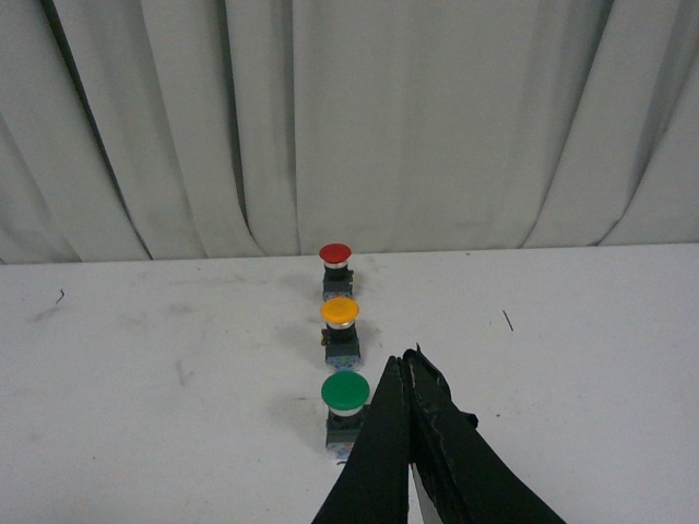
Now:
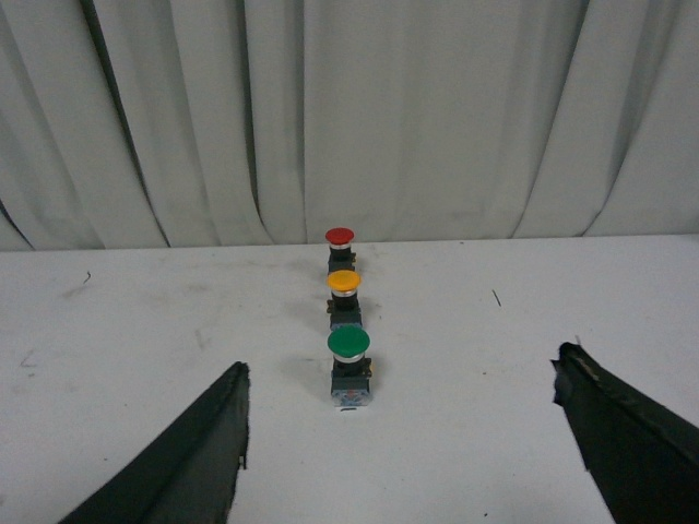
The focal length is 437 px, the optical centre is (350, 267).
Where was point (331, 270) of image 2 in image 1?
[326, 293]
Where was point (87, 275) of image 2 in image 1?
[61, 294]
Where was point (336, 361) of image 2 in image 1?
[332, 414]
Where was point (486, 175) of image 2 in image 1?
[496, 182]
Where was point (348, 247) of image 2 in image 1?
[345, 265]
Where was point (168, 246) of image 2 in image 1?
[150, 258]
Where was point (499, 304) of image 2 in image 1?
[511, 328]
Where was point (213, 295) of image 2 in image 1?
[197, 318]
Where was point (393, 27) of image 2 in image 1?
[394, 20]
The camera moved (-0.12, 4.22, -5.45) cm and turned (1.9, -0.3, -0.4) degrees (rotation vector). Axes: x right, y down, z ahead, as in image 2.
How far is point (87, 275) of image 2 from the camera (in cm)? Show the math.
Same point in image 1: (61, 294)
Lens distortion: small
Without the rotation = (61, 294) rotated by (-1.9, 0.3, 0.4) degrees = (63, 306)
Parallax in y = 306 - 275 = 31 px
Pixels from centre = 306 - 267 = 39 px
Depth = (focal length × move down - pixels from centre × move ahead) / parallax = (437 × 4.22 - 39 × (-5.45)) / 31 = (1844.14 - (-212.55)) / 31 = 2056.69 / 31 = 66.3 cm
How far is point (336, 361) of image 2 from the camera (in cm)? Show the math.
Same point in image 1: (332, 414)
Lens distortion: small
Without the rotation = (332, 414) rotated by (-1.9, 0.3, 0.4) degrees = (333, 430)
Parallax in y = 430 - 361 = 69 px
Pixels from centre = 430 - 267 = 163 px
Depth = (focal length × move down - pixels from centre × move ahead) / parallax = (437 × 4.22 - 163 × (-5.45)) / 69 = (1844.14 - (-888.35)) / 69 = 2732.49 / 69 = 39.6 cm
